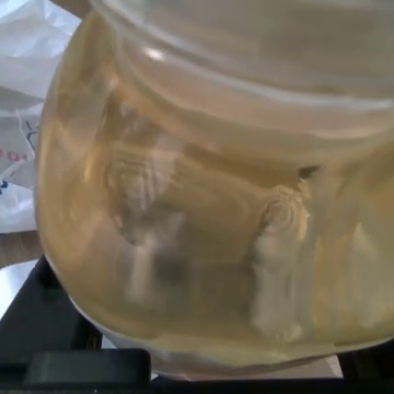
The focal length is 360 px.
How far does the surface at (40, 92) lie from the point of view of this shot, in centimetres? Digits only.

33

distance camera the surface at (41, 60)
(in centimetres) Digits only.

32

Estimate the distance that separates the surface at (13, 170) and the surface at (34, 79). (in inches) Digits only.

4

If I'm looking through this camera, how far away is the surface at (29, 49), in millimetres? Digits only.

312

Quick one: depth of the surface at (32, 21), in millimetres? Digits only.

305

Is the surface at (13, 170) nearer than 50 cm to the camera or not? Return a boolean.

True

